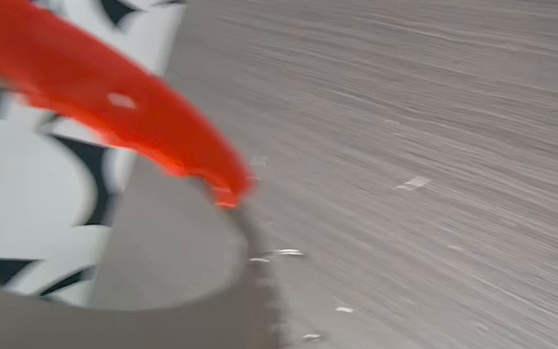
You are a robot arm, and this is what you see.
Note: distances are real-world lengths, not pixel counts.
- If I drew a straight line from the point at x=106, y=131 to the point at x=474, y=158, how long would it be?
- 10.9 inches
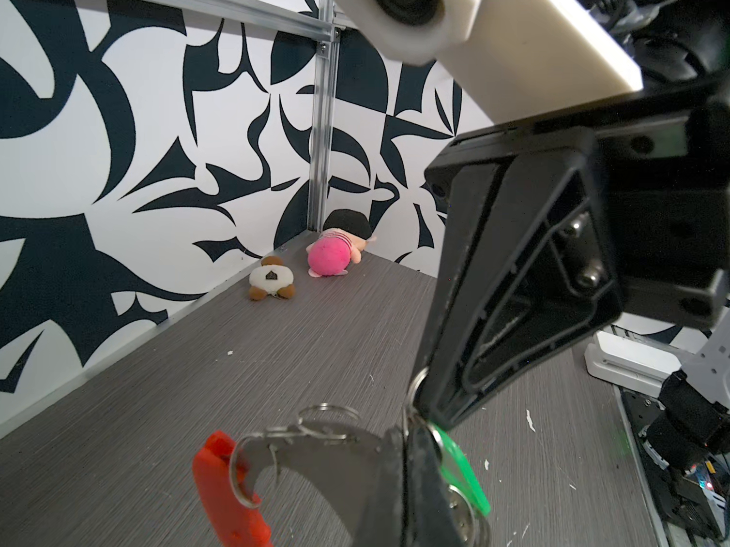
- If I drew a straight line from the point at x=96, y=61 to the point at x=656, y=43, how long would it be?
- 19.9 inches
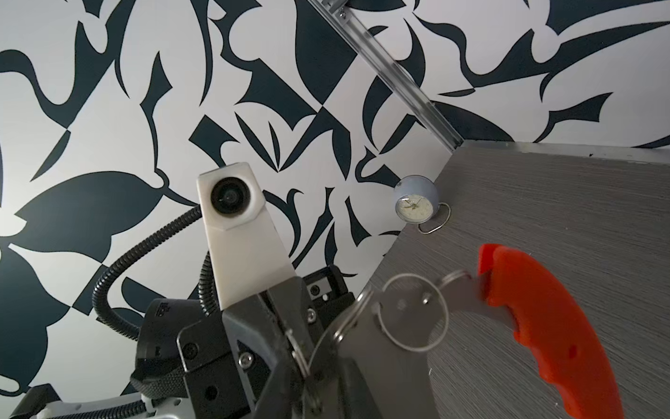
- If I drew a straight line from the point at x=210, y=248 to the point at x=271, y=61, how long would it be?
- 20.9 inches
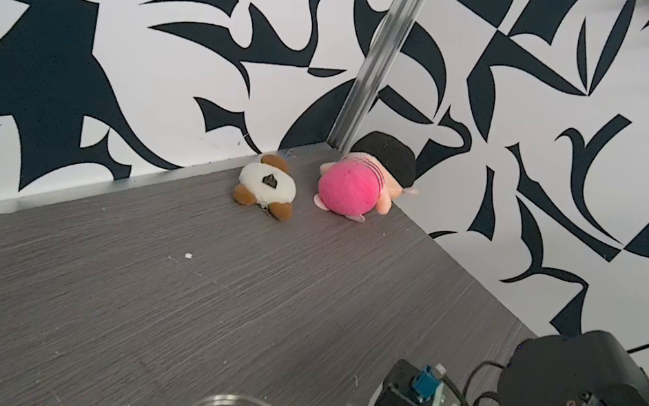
- If I drew a straight line from the point at x=304, y=320 to the point at x=639, y=199, how long would it be?
- 19.4 inches
